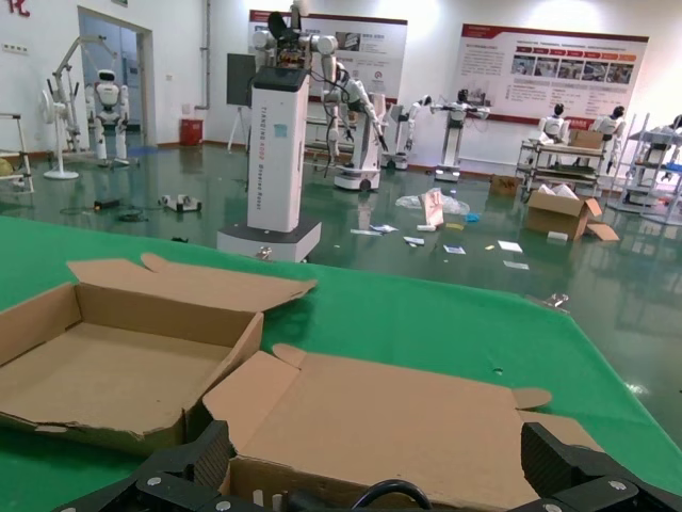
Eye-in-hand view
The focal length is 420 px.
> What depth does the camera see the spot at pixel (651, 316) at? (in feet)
9.0
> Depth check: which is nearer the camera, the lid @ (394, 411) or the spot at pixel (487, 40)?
lid @ (394, 411)
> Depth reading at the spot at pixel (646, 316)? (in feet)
8.9
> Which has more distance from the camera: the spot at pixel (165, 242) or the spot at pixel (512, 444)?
spot at pixel (165, 242)
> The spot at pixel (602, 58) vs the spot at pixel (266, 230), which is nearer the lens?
spot at pixel (266, 230)
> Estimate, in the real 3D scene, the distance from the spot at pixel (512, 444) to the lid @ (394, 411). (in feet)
0.3
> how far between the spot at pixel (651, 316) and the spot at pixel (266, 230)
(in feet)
8.5
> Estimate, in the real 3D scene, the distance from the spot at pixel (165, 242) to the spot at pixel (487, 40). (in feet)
22.8
